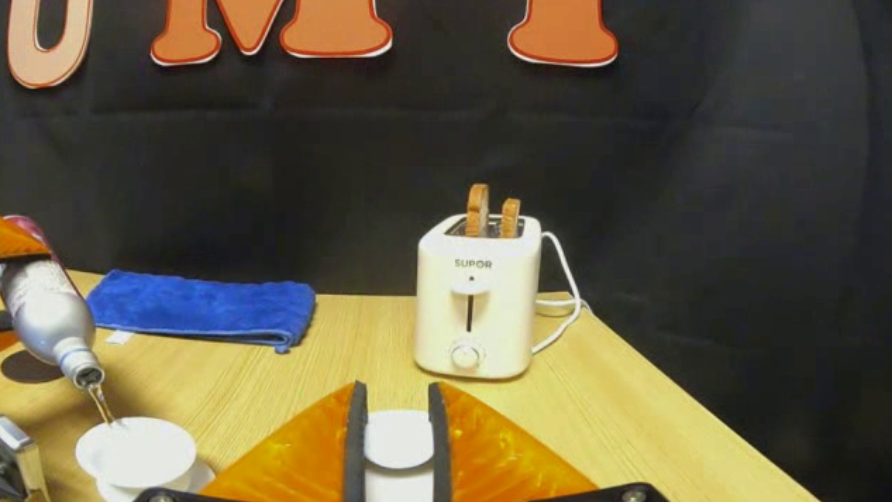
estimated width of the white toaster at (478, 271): 11.9 cm.
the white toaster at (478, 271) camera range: 41.0 cm.
